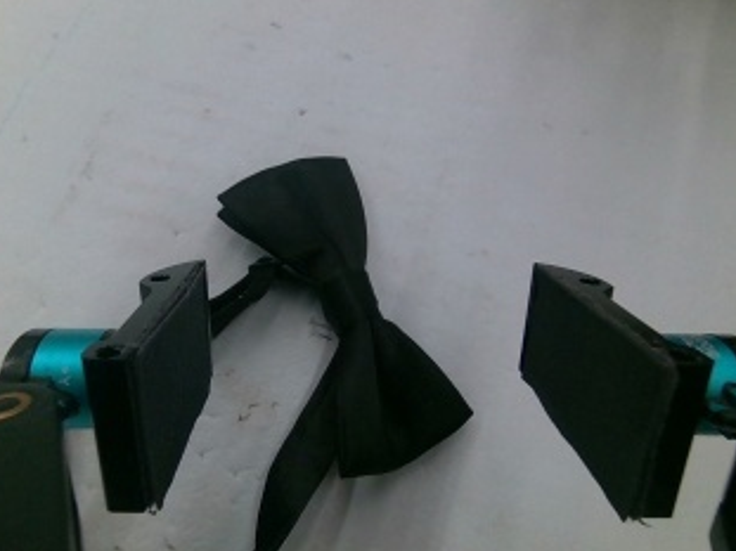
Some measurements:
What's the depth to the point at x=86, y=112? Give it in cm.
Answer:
Approx. 18.0 centimetres.
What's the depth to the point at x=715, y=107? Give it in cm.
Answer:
Approx. 20.8 centimetres.
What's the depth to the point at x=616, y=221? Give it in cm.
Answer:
Approx. 18.5 centimetres.
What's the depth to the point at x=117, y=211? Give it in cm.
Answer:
Approx. 16.7 centimetres.
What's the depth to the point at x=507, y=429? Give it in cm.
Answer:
Approx. 15.5 centimetres.
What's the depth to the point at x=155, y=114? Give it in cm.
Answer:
Approx. 18.2 centimetres.
